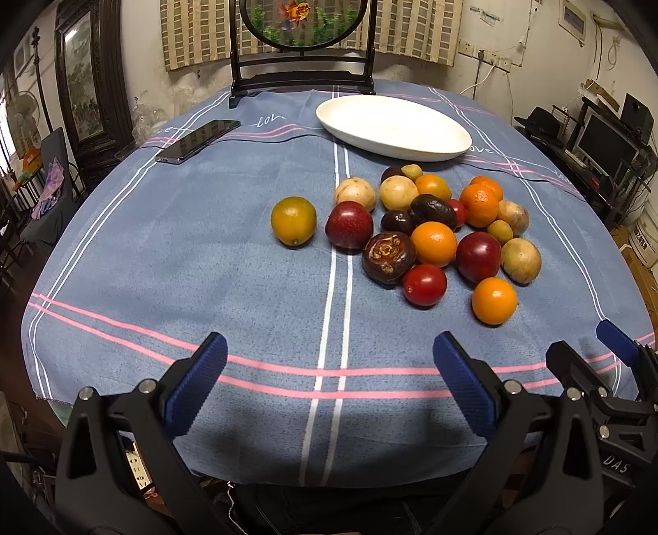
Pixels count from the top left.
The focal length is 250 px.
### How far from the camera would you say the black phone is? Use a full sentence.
The distance from the camera to the black phone comes out to 34.4cm.

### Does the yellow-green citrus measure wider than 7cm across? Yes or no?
no

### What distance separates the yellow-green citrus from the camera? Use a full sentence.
The z-distance from the camera to the yellow-green citrus is 19.2cm.

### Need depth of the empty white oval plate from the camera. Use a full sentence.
The depth at the empty white oval plate is 38.3cm.

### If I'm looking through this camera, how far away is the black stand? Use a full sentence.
Looking through the camera, the black stand is about 45.1cm away.

